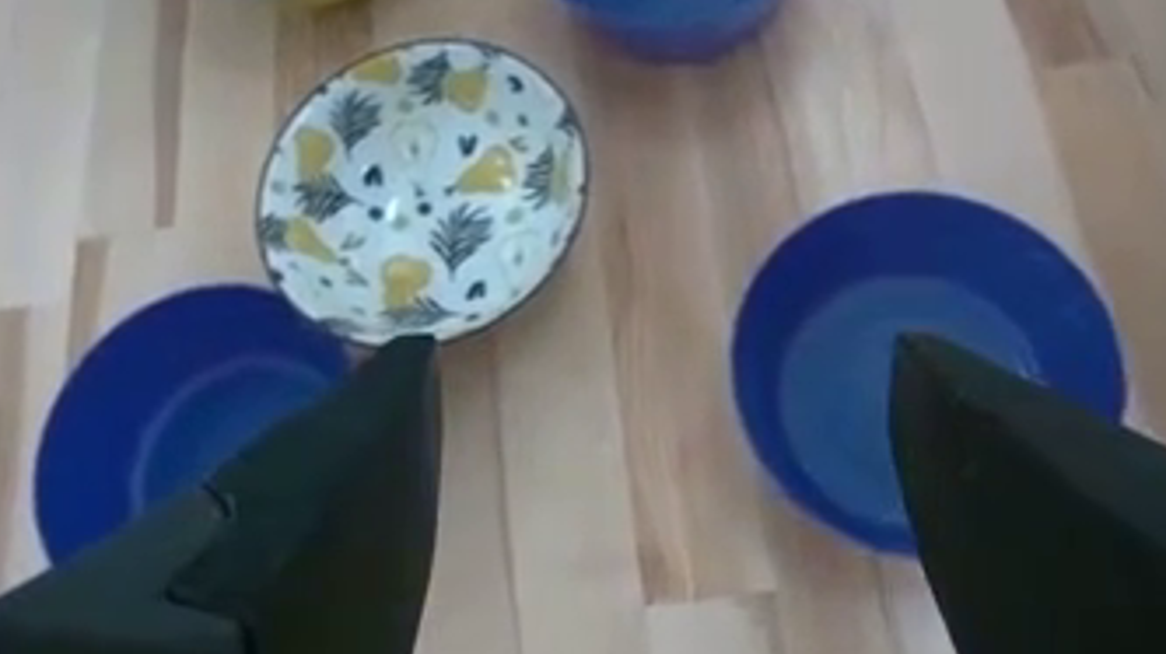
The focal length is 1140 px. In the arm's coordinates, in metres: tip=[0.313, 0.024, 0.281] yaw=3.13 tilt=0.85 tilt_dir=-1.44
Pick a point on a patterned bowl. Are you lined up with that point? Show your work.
Patterned bowl: at (421, 187)
Going straight down, the gripper lands at: (731, 646)
Gap right in the picture ≈ -0.108 m
Gap up in the picture ≈ 0.166 m
Picture right, in the arm's axes = (cos(yaw), sin(yaw)) = (cos(3.13), sin(3.13)) = (-1.000, 0.012)
Picture up, in the arm's axes = (-sin(yaw), cos(yaw)) = (-0.012, -1.000)
Move = gap right × picture right + gap up × picture up = -0.108 × (-1.000, 0.012) + 0.166 × (-0.012, -1.000) = (0.106, -0.167) m
New position = tip + move = (0.313, 0.024) + (0.106, -0.167) = (0.419, -0.143) m
Distance to move = √(0.106² + (-0.167)²) = 0.198 m
Lined up (within 0.02 m)? 0.198 ≥ 0.02, so no
